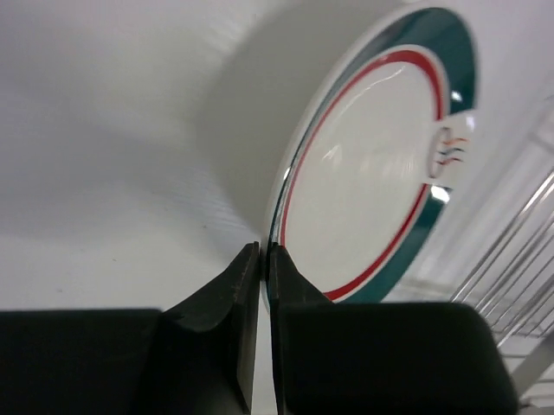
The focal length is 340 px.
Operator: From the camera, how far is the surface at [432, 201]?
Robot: 272 mm
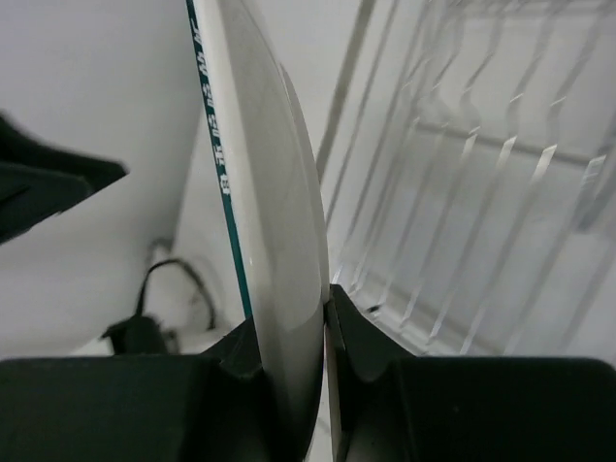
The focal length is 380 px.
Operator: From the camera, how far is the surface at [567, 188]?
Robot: 287 mm
